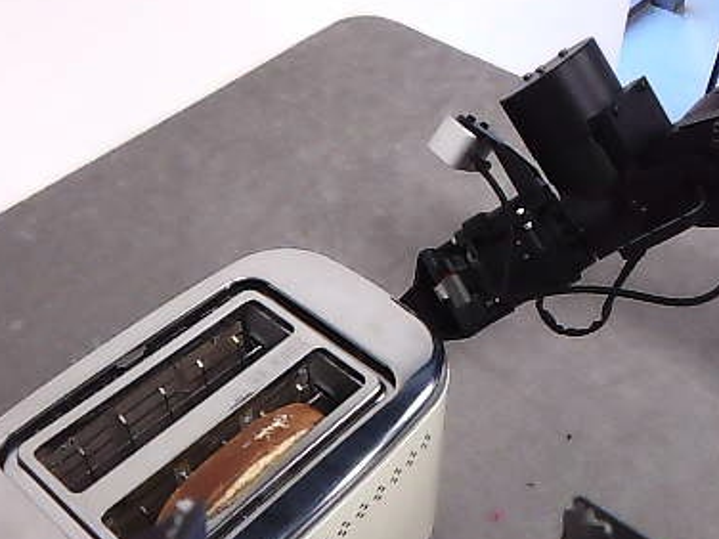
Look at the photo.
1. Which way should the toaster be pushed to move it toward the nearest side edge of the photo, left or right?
left
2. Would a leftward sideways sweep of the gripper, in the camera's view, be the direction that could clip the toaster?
yes
